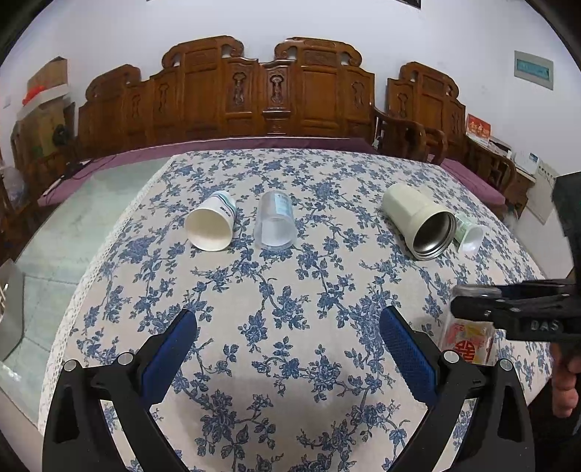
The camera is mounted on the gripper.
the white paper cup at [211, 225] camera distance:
11.8 inches.
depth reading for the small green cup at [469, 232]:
13.0 inches.
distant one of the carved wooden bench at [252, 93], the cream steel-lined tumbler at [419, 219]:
The carved wooden bench.
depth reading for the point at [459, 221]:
13.8 inches.
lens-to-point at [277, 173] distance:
21.0 inches.
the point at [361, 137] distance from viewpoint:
50.0 inches.
